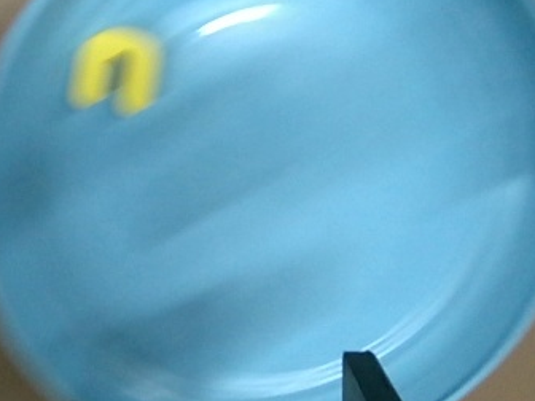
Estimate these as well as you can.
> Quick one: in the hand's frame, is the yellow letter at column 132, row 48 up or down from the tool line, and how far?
up 84 mm
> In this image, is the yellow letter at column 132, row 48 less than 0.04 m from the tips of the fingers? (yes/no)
no
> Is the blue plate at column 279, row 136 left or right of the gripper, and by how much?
right 38 mm
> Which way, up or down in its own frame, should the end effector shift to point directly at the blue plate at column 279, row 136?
up
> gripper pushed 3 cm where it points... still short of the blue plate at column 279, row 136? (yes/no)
yes
